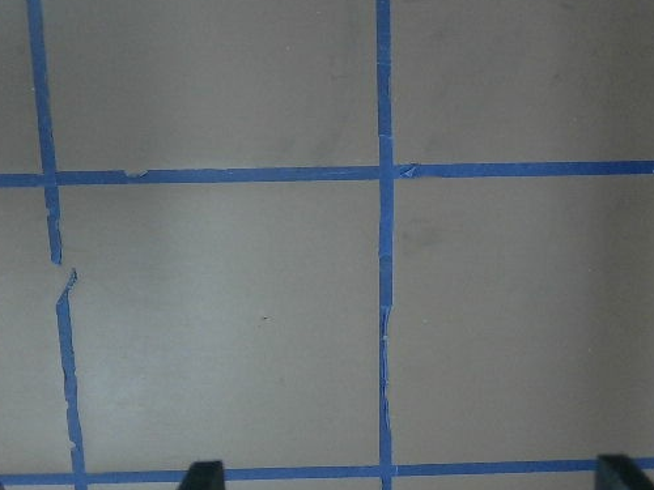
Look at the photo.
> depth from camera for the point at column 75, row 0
~43.0 cm
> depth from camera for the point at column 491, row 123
~43.5 cm
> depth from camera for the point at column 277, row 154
~44.4 cm
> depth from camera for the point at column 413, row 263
~45.6 cm
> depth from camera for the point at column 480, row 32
~42.4 cm
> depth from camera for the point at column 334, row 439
~48.3 cm
